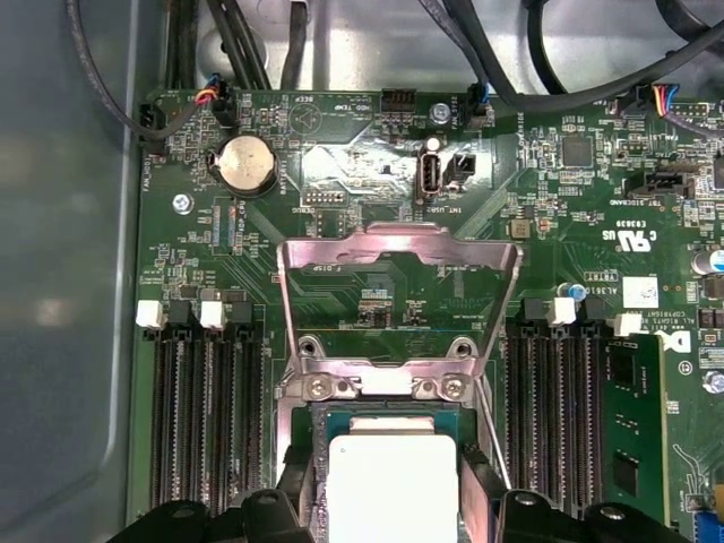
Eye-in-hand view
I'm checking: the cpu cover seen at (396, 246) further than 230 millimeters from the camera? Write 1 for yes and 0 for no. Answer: 0
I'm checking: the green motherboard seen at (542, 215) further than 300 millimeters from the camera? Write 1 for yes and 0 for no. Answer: 0
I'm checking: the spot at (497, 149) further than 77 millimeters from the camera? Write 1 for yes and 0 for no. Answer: 1
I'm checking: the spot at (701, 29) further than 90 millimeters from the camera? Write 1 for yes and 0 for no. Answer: 1
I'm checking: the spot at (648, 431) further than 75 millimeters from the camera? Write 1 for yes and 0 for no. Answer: 1
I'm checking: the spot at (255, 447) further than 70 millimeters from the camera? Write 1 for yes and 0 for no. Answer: 1
